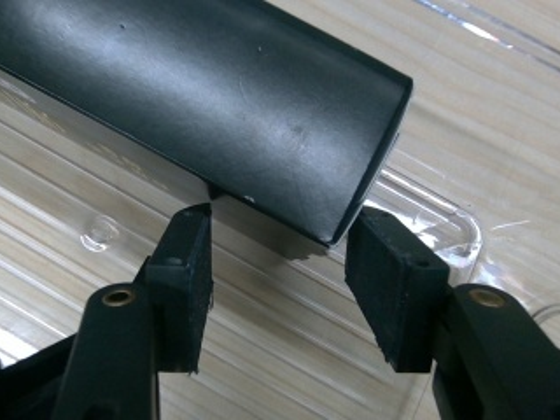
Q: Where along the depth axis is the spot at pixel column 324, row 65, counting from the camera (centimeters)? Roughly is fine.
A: 8 centimeters
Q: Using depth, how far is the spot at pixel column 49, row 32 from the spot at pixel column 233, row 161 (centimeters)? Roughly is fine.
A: 5 centimeters
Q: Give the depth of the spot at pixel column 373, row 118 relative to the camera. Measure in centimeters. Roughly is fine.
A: 10 centimeters
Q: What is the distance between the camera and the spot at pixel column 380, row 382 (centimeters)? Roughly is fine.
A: 14 centimeters
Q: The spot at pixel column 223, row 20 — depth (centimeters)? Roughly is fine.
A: 8 centimeters
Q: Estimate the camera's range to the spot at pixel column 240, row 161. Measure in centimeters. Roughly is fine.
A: 8 centimeters
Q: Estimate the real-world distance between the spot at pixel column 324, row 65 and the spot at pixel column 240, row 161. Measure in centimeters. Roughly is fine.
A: 3 centimeters
